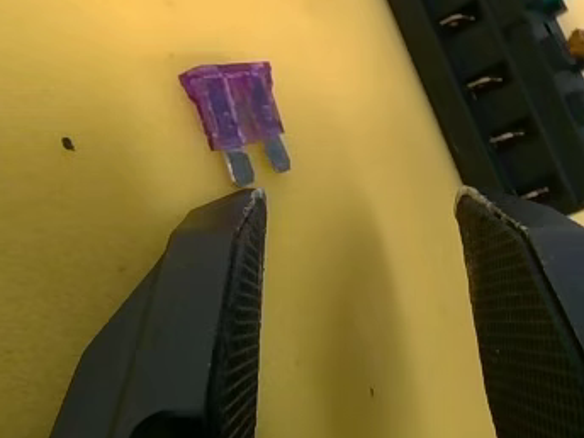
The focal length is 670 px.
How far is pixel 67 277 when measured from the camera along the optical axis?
8.1 cm

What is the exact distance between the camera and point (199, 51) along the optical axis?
110mm

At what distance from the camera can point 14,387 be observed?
0.241 ft

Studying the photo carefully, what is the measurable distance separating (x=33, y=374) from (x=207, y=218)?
0.090 ft

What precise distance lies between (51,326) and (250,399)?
2.4cm

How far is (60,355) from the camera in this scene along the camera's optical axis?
0.078 metres

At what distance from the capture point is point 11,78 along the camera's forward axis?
83 millimetres

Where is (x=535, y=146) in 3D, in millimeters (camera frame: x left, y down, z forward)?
(-61, -18, 166)

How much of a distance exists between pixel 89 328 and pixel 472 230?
53mm

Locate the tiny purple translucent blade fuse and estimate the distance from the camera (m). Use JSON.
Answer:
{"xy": [228, 107], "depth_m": 0.107}

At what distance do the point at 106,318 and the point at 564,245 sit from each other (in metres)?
0.054

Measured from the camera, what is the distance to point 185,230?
0.084 meters

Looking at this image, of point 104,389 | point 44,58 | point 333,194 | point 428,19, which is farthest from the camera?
point 428,19

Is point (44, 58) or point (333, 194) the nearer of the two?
point (44, 58)

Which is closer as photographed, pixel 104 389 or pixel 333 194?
pixel 104 389

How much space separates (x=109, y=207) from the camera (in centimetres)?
8.8

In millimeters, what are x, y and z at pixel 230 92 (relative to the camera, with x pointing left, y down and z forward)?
(10, -21, 108)

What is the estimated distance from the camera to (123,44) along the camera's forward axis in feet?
0.324
